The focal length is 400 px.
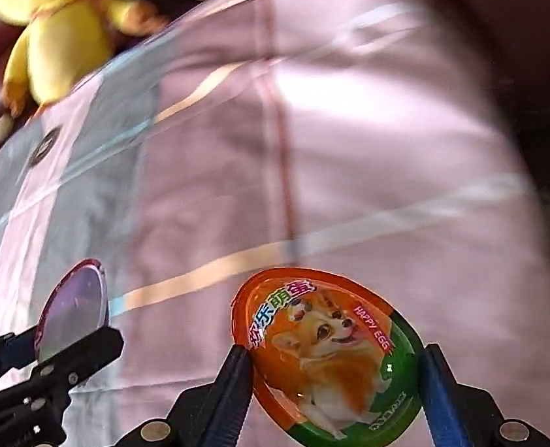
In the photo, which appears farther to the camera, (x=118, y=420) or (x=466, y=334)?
(x=118, y=420)

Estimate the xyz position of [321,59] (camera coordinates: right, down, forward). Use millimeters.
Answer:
(33, -130, 299)

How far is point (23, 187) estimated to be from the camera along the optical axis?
1.704 ft

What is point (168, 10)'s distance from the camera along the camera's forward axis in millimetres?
731

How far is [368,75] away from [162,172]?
0.193m

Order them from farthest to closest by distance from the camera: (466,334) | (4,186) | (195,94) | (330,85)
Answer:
(4,186), (195,94), (330,85), (466,334)

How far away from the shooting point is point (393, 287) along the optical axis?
0.654 ft

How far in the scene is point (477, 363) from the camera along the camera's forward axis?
0.157 metres

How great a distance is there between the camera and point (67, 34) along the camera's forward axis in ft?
2.111

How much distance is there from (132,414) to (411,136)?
255 millimetres

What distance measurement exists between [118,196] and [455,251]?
301 millimetres

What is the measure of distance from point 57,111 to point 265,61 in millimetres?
446

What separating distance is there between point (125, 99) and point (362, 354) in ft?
1.535

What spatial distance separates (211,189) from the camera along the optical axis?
0.302 m

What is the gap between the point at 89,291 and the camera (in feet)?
0.656

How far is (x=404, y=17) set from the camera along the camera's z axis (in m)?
0.283

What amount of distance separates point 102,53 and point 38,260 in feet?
1.608

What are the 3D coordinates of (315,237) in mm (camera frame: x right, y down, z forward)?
(24, 8, 237)

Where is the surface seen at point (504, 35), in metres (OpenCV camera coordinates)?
(0.255, -0.227, 0.375)

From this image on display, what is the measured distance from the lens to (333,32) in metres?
0.326

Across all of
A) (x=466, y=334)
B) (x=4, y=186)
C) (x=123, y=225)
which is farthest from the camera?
(x=4, y=186)

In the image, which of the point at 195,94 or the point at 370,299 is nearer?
the point at 370,299

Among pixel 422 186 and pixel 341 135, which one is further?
pixel 341 135
